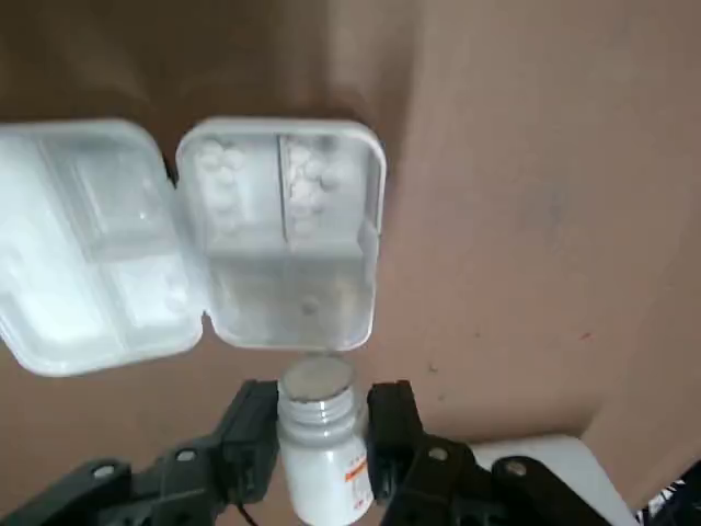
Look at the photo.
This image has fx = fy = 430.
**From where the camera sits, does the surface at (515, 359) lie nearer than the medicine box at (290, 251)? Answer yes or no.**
no

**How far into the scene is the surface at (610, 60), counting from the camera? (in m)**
The z-distance from the camera to the surface at (610, 60) is 0.167 m.

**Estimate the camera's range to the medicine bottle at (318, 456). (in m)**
The range from the camera to the medicine bottle at (318, 456) is 0.120 m.

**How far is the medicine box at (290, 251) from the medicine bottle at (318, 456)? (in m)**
The distance of the medicine box at (290, 251) from the medicine bottle at (318, 456) is about 0.083 m.

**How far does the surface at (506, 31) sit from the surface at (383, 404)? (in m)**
The distance of the surface at (383, 404) from the surface at (506, 31) is about 0.139 m.

